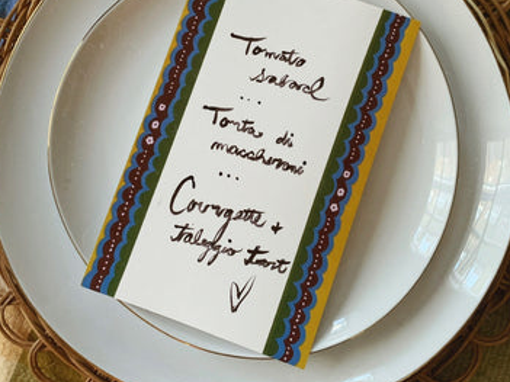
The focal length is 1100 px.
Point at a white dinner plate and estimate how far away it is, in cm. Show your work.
Location: (114, 320)
Edge pixels: (22, 37), (493, 276)
Apparent size = √((493 - 22)² + (276 - 37)²) = 528 px
True size ≈ 27.2 cm
Depth = focal length · true size / apparent size = 1100 · 27.2 / 528 = 56.7 cm
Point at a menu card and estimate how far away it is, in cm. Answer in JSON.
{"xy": [252, 159], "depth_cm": 55.9}
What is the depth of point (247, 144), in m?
0.559
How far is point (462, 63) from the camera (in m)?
0.563
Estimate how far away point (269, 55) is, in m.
0.560
